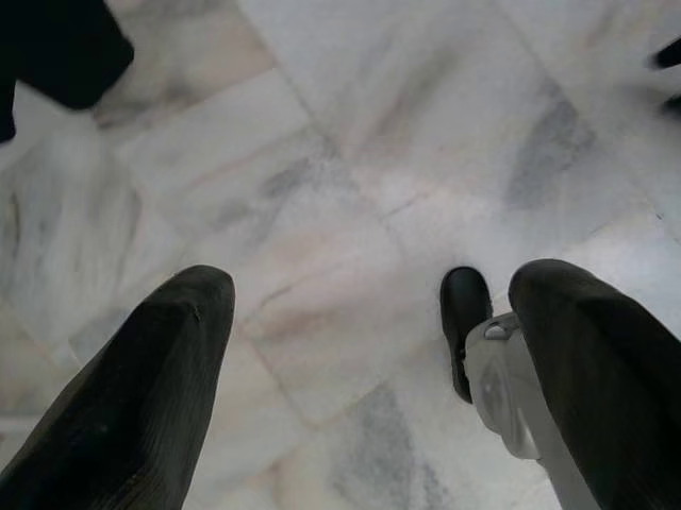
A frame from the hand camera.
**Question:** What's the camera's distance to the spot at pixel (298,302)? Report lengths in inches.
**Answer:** about 26 in

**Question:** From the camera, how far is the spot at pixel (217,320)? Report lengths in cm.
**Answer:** about 9 cm

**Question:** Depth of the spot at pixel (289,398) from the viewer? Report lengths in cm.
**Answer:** about 66 cm

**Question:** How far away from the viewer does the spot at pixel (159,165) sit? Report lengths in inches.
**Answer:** about 28 in

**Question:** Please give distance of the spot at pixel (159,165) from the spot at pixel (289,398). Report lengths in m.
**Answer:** about 0.43 m

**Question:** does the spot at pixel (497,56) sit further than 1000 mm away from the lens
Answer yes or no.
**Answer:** no

